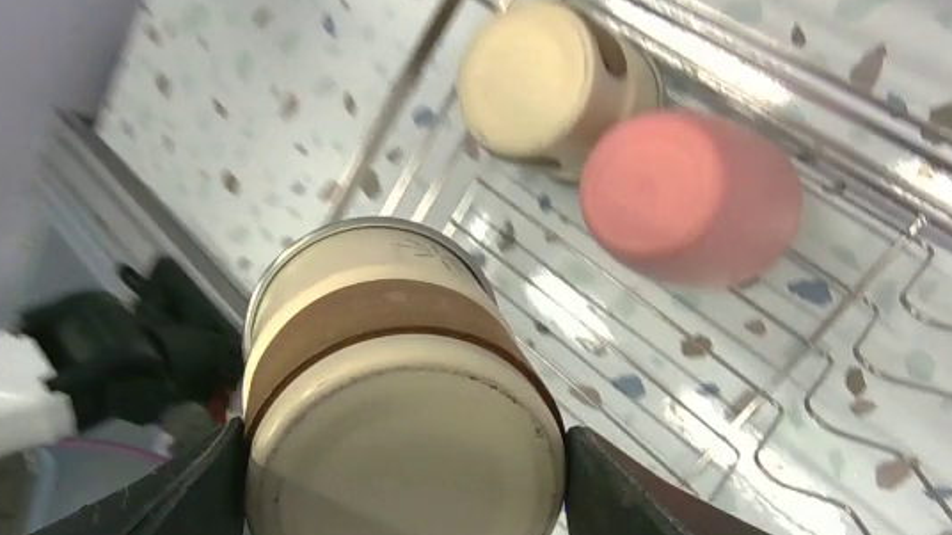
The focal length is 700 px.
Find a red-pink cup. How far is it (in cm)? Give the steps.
Pixel: (690, 196)
Endpoints: (675, 283), (705, 115)
Span in the image = √((705 − 675)² + (283 − 115)²) = 171 px
Real span ≈ 6.4 cm
Depth = focal length × real span / span in the image = 700 × 6.4 / 171 = 26.2 cm
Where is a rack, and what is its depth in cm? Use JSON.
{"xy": [800, 397], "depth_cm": 34.8}
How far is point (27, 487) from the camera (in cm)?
73.8
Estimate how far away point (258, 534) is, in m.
0.136
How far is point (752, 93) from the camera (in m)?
0.346
